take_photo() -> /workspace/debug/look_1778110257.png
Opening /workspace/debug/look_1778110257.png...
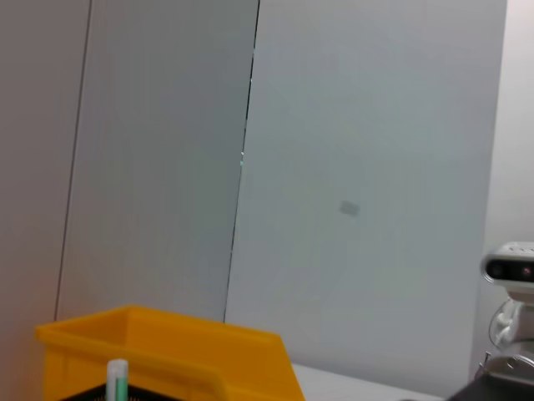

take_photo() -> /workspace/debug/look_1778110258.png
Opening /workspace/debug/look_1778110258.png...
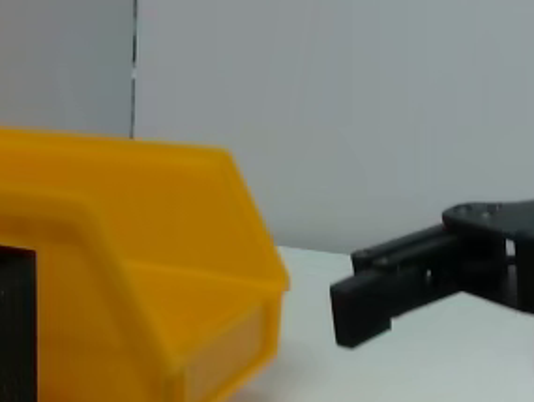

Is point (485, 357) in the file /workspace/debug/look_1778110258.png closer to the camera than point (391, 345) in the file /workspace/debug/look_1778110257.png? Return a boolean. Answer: true
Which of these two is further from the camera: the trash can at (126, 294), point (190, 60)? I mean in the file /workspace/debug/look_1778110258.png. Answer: point (190, 60)
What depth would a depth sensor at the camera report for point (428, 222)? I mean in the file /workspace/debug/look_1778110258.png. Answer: 0.870 metres
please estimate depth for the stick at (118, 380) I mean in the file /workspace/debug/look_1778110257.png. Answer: 0.361 metres
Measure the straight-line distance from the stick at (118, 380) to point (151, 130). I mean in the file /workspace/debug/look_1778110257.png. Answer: 0.350 metres
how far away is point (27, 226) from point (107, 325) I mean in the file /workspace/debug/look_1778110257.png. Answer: 0.135 metres
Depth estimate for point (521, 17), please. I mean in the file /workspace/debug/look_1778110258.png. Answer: 0.826 metres
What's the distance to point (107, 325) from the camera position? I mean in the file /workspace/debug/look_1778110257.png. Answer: 0.536 metres
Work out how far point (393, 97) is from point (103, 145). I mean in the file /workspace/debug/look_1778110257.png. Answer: 0.479 metres
